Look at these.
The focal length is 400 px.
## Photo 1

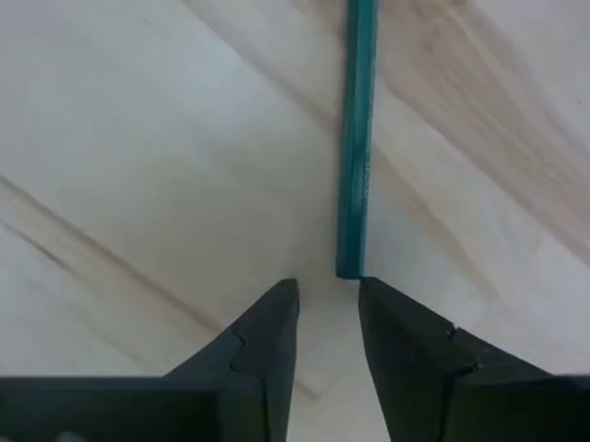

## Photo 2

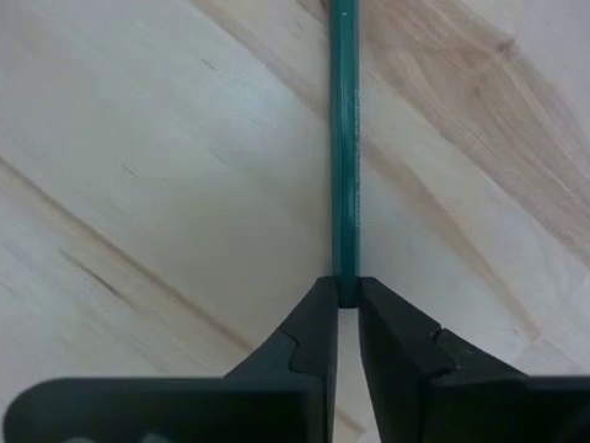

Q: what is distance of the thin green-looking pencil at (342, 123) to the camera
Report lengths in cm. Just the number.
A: 9.6
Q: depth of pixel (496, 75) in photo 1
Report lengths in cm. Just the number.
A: 10.1
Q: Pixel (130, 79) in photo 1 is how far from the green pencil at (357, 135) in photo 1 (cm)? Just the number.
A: 5.4
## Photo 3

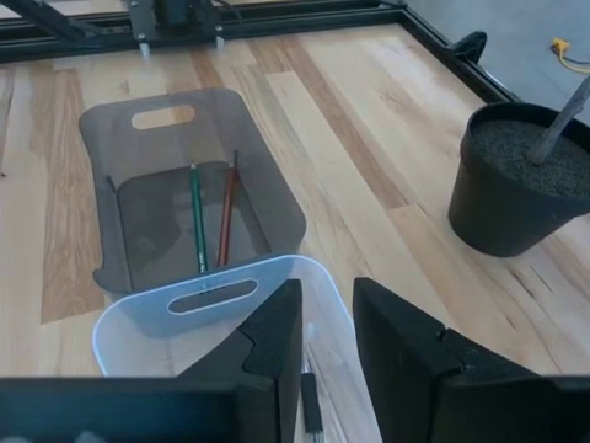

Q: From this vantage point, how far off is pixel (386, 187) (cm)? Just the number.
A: 42.1
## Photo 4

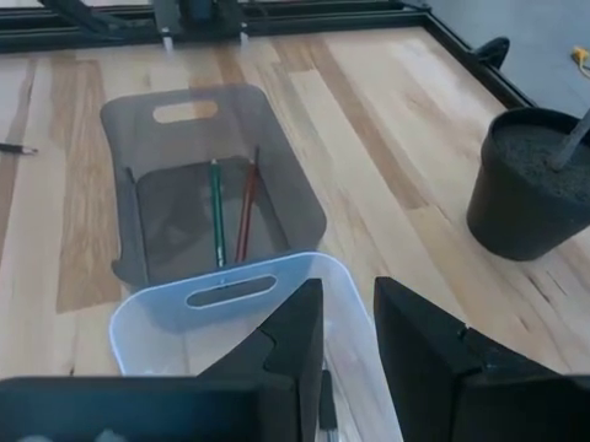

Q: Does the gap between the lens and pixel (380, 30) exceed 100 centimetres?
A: no
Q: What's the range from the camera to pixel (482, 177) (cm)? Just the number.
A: 34.1
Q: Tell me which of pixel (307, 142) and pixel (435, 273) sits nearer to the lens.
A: pixel (435, 273)
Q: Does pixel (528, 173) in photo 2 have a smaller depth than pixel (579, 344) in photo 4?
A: yes
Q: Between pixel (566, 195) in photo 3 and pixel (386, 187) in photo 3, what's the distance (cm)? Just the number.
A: 16.0
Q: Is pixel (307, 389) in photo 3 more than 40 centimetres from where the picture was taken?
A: no
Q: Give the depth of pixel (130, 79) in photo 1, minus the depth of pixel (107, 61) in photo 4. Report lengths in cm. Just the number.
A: -44.5
